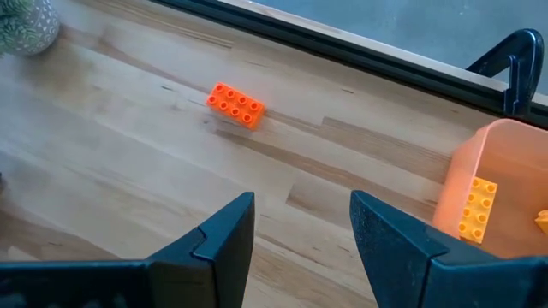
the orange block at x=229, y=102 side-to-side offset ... 0.07 meters left
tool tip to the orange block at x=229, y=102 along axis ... 0.23 meters
